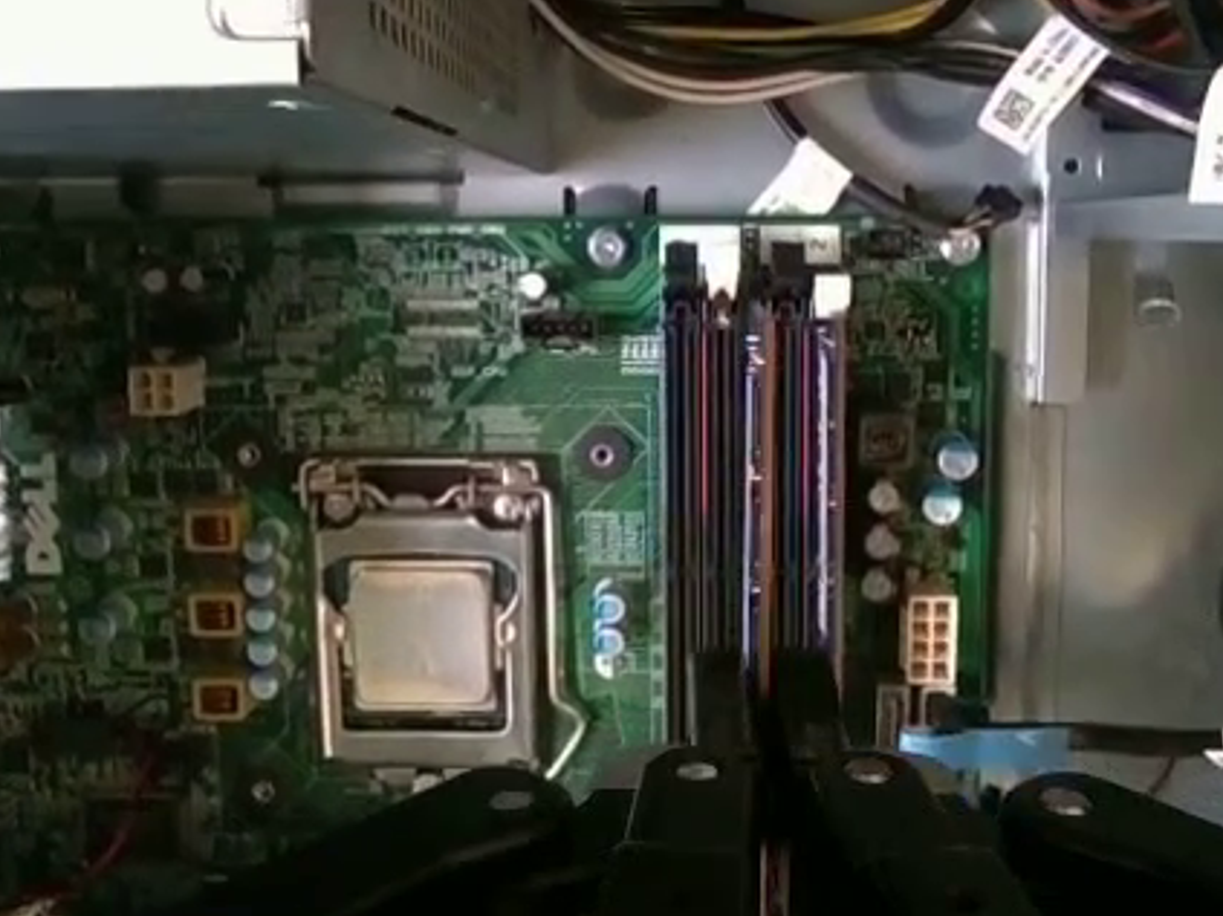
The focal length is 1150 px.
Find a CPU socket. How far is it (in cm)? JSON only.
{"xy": [440, 645], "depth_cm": 24.0}
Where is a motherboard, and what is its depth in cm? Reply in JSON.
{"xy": [226, 533], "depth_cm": 23.7}
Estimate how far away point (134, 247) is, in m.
0.238
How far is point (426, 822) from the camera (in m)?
0.100
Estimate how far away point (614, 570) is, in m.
0.242
